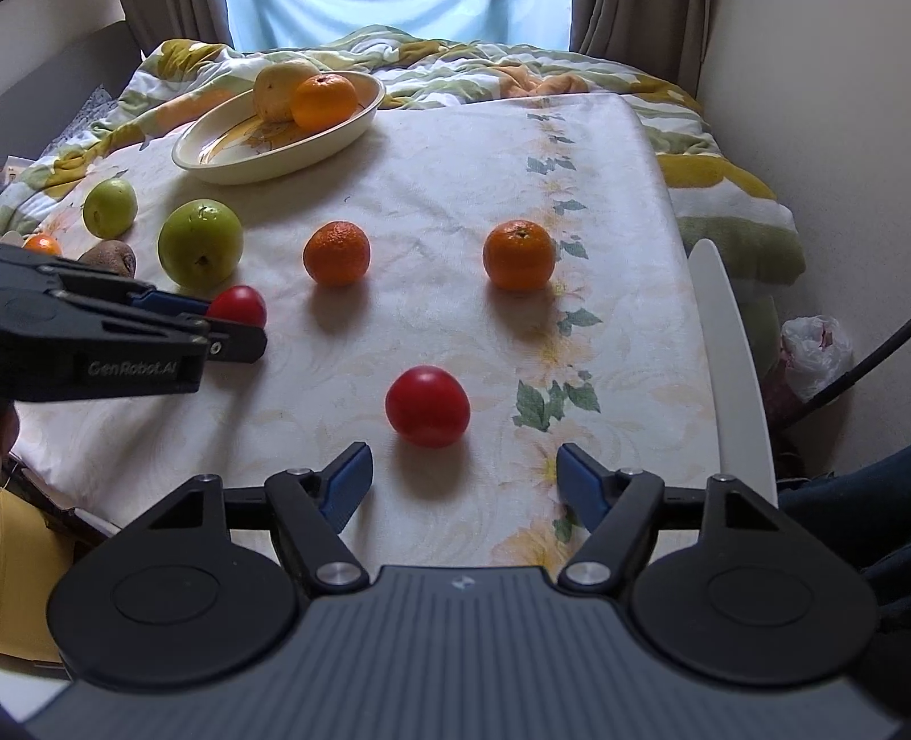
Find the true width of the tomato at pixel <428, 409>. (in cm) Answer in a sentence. Edge to edge, the tomato at pixel <428, 409> spans 3.2 centimeters.
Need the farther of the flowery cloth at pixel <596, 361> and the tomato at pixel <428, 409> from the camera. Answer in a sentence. In terms of distance to the camera, between the flowery cloth at pixel <596, 361> and the tomato at pixel <428, 409> the larger belongs to the flowery cloth.
